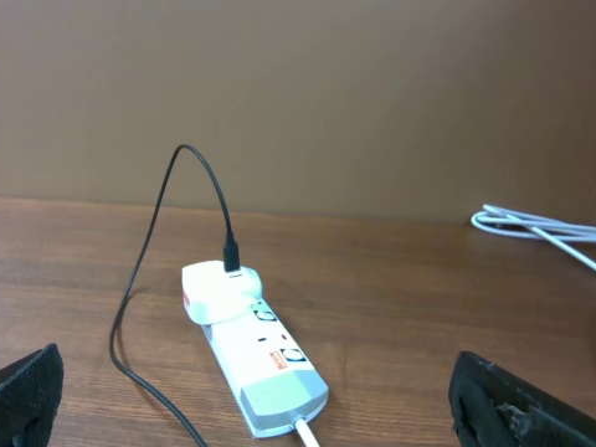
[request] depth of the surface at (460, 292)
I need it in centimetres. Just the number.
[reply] 48.7
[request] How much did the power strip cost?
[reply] I can't tell its price from the photo.
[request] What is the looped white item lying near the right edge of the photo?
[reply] It's a coiled white cord.
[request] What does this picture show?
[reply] A white power strip with a charger and a black cable plugged into it lies on a brown wooden surface, with a coiled white cord to the right and black gripper fingers at the lower edges.
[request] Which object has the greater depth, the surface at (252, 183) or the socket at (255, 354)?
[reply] surface at (252, 183)
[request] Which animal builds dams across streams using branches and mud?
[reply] The beaver
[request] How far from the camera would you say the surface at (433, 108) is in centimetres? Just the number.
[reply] 60.3
